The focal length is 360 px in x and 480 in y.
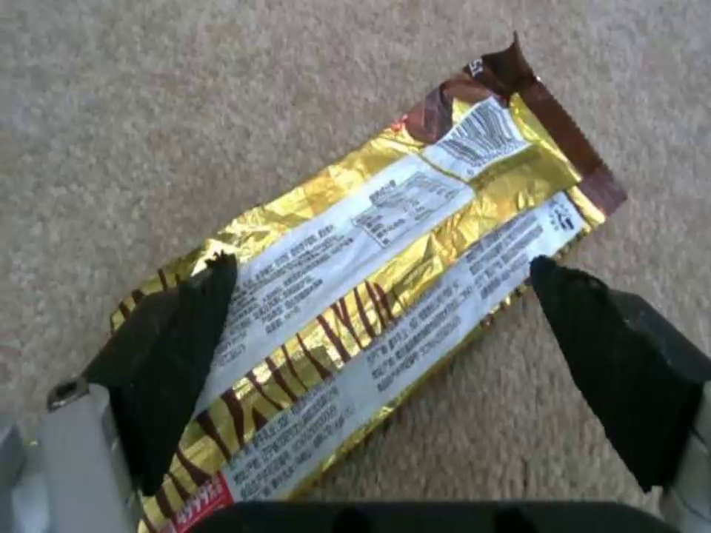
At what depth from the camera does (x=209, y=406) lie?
0.323ft

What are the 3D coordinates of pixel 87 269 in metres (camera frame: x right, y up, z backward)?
(-0.089, 0.000, -0.119)

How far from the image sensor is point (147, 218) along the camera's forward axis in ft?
0.414

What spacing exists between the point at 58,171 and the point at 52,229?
0.67 inches

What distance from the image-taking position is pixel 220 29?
6.05 inches

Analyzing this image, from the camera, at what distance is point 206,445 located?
0.097 metres

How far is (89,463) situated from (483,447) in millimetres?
108

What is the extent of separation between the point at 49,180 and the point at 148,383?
0.091 meters

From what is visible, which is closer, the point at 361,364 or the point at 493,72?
the point at 361,364

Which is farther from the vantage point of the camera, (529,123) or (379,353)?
(529,123)

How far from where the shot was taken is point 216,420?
0.322 ft

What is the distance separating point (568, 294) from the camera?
0.103 m

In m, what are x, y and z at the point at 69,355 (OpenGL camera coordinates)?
(-0.089, -0.020, -0.111)

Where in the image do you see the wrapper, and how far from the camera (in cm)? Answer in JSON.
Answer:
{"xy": [474, 148], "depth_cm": 14.5}

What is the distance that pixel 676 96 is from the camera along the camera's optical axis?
182 millimetres

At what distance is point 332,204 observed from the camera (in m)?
0.132

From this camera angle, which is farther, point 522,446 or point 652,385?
point 522,446

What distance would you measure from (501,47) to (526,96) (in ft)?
0.099
